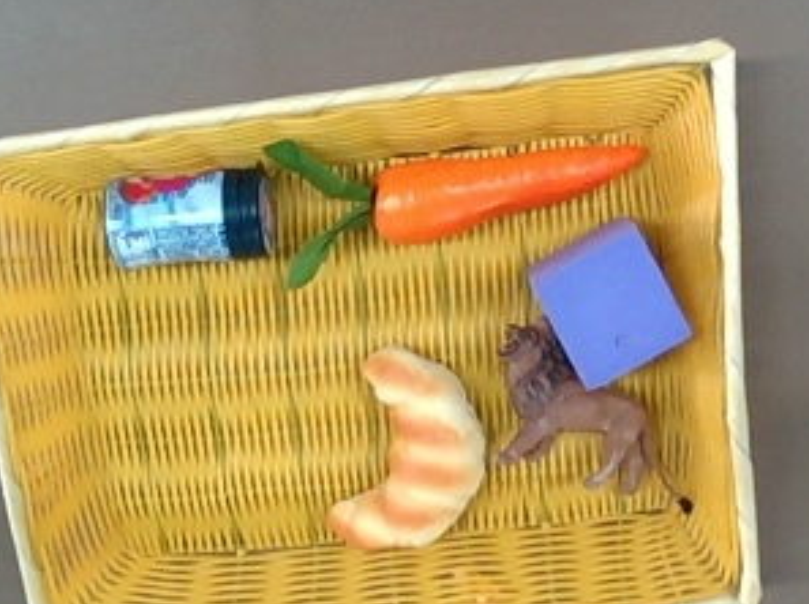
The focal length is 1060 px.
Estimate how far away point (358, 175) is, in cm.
56.7
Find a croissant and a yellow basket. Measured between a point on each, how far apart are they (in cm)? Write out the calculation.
Croissant: pixel (434, 480), depth ≈ 56.3 cm
Yellow basket: pixel (186, 412), depth ≈ 59.8 cm
Offset in the image plane ≈ 14.5 cm
Depth offset = 59.8 - 56.3 = 3.5 cm
Total distance = √(offset in the image plane² + depth offset²) = √(14.5² + 3.5²) = 14.9 cm
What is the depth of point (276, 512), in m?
0.609
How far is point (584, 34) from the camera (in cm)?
55.6
